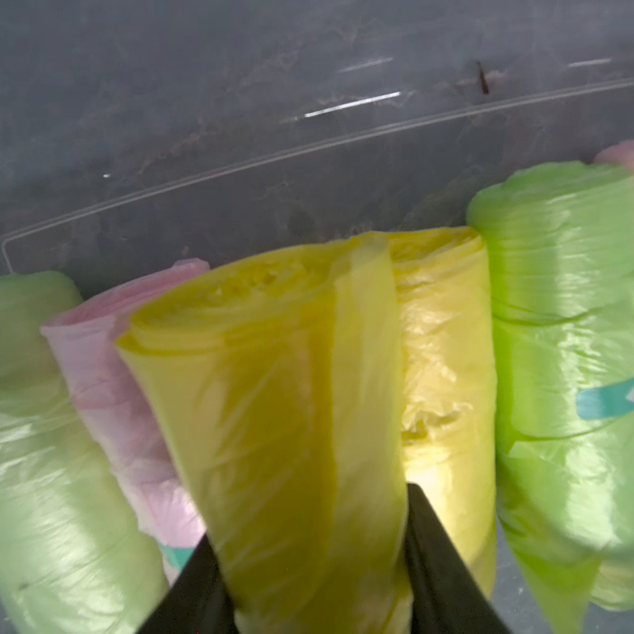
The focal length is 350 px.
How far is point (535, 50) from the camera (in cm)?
12.6
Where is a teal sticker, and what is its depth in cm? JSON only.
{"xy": [607, 401], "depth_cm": 10.6}
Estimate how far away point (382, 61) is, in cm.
12.2
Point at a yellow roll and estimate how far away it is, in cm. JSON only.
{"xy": [438, 258], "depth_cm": 9.8}
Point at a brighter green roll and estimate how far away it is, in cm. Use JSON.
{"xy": [558, 223], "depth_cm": 10.0}
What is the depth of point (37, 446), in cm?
9.6
